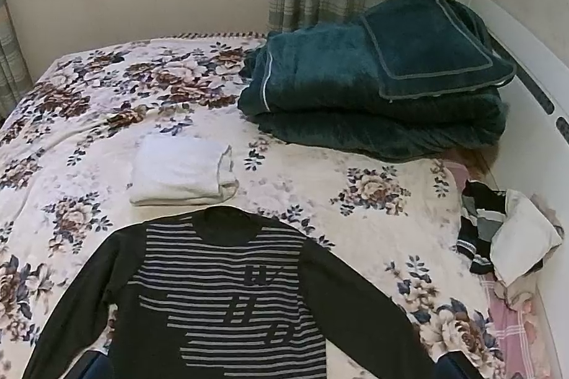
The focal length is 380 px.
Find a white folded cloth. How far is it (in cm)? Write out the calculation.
Location: (180, 169)
Opposite edges: (131, 170), (232, 168)
Size in the image = √((232 - 131)² + (170 - 168)²) = 101 px
Real size ≈ 27.9 cm
Distance = focal length × real size / size in the image = 380 × 27.9 / 101 = 105.0 cm
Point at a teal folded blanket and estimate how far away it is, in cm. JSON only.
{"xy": [375, 84], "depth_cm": 94.1}
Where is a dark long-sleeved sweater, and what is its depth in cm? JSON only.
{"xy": [214, 337], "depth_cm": 76.0}
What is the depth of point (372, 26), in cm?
108.0
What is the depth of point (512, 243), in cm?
84.2
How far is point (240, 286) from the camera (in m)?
0.836
